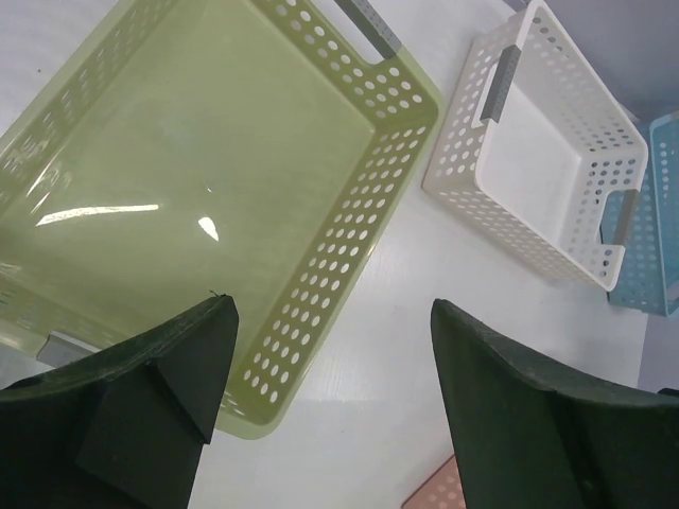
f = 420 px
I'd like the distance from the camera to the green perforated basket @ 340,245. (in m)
0.337 m
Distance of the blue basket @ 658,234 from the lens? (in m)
0.578 m
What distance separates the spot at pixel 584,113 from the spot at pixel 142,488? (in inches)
23.7 in
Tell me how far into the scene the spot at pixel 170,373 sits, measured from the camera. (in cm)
9.6 cm
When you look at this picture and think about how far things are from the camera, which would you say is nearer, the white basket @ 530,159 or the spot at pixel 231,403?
the spot at pixel 231,403
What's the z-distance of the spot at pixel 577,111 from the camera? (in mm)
521 mm
